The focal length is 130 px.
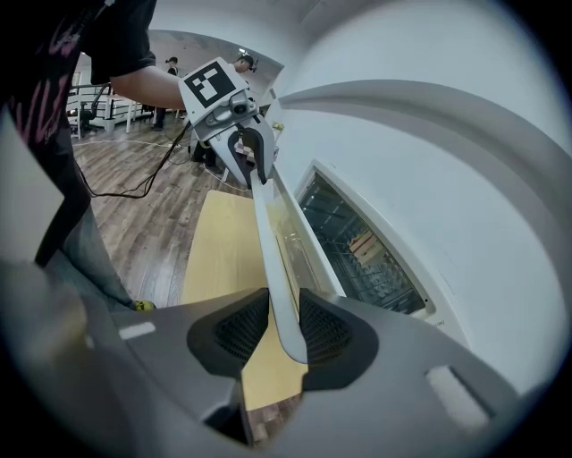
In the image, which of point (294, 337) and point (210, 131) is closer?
point (294, 337)

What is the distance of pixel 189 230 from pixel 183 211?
0.262 metres

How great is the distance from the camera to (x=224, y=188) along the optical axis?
1797 millimetres

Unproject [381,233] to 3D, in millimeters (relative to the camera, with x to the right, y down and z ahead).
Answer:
(124, 11, 154)

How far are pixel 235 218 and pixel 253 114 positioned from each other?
1.043 ft

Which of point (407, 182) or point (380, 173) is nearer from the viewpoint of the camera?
point (407, 182)

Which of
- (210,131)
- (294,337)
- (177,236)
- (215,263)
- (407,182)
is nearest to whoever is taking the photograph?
(294,337)

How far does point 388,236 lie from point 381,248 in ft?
0.505

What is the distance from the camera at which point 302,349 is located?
0.076m

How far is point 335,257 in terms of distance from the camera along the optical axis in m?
0.486

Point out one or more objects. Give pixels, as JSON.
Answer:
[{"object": "door", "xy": [299, 255]}]

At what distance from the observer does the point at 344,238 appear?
0.489 meters

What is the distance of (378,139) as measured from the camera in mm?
535

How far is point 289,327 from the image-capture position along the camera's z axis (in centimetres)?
8.7

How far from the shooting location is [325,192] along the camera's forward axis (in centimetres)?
35.8

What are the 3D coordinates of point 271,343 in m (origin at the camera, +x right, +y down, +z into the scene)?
(-0.029, 0.236, 0.215)

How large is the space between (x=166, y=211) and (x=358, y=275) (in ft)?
5.186

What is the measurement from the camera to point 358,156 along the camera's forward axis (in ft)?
2.085
